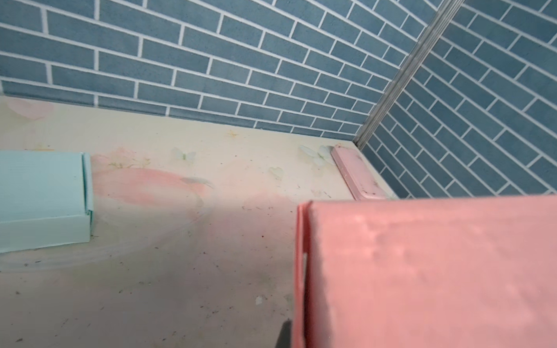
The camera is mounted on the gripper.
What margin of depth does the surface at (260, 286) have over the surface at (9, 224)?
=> 0.097 meters
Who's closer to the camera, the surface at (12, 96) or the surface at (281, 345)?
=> the surface at (281, 345)
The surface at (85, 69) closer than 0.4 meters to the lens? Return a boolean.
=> false
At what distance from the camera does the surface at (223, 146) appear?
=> 0.589 meters
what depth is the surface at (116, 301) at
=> 0.311 meters
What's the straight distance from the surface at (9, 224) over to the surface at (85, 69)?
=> 0.313 meters
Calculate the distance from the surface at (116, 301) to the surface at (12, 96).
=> 0.413 meters
